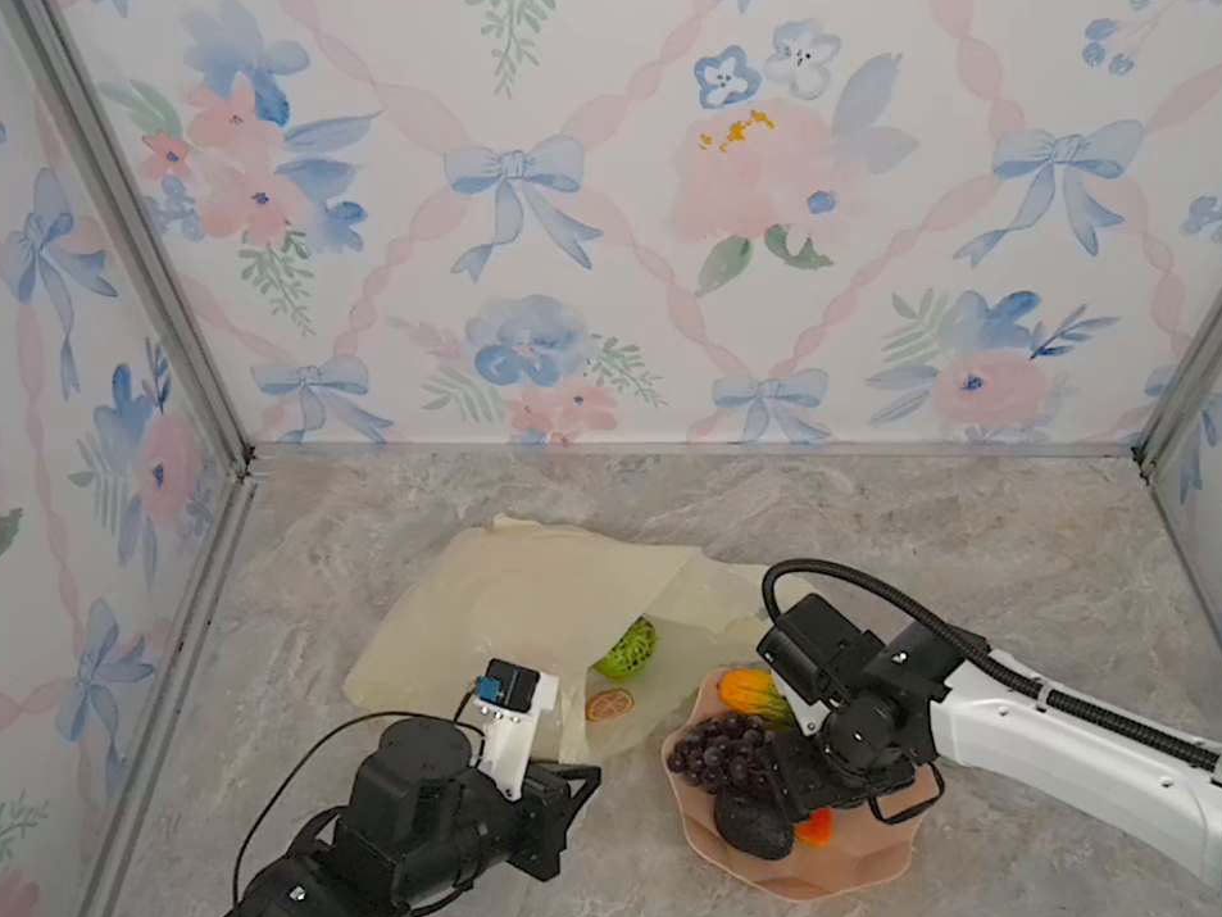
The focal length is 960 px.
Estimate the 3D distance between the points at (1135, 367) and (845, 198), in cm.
46.4
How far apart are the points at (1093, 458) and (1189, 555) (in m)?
0.168
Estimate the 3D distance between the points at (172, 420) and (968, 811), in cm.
98.6
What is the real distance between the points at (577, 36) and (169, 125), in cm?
41.5
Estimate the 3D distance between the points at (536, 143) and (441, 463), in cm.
42.6
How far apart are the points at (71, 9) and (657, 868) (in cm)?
94.9
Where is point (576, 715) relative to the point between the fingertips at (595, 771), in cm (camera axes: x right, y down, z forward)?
-1.6, -4.4, 0.6
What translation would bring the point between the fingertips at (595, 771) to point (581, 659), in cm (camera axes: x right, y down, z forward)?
-1.4, -8.4, 4.0
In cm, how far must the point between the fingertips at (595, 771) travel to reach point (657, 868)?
18.8
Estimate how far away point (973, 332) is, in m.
1.152
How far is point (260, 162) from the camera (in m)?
0.984
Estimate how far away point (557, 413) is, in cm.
124.9
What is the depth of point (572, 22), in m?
0.889
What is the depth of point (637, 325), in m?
1.144
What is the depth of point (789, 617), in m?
0.694
